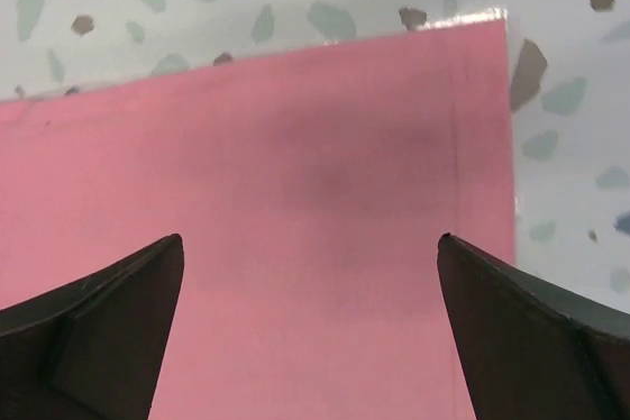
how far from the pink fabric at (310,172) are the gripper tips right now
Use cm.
~5.4cm

